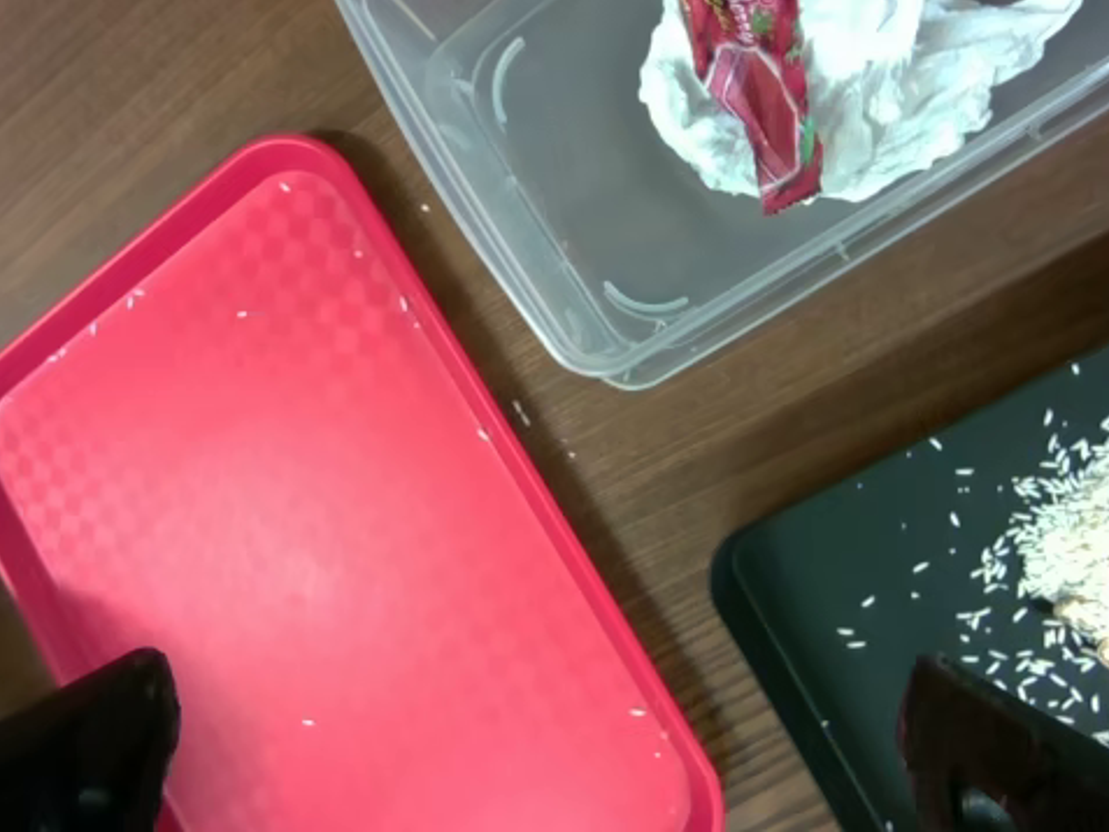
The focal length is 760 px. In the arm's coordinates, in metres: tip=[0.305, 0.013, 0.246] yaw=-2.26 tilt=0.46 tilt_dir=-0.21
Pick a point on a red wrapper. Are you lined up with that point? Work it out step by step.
Red wrapper: at (759, 101)
Where the gripper would land: (666, 475)
Offset right in the picture ≈ 0.036 m
Offset up in the picture ≈ 0.151 m
Picture right, in the arm's axes = (cos(yaw), sin(yaw)) = (cos(-2.26), sin(-2.26)) = (-0.636, -0.772)
Picture up, in the arm's axes = (-sin(yaw), cos(yaw)) = (0.772, -0.636)
Move = offset right * picture right + offset up * picture up = 0.036 * (-0.636, -0.772) + 0.151 * (0.772, -0.636) = (0.094, -0.124) m
Goal = tip + move = (0.305, 0.013) + (0.094, -0.124) = (0.399, -0.111) m
Distance to move = sqrt(0.094^2 + (-0.124)^2) = 0.156 m
Lined up (within 0.02 m)? 0.156 >= 0.02, so no
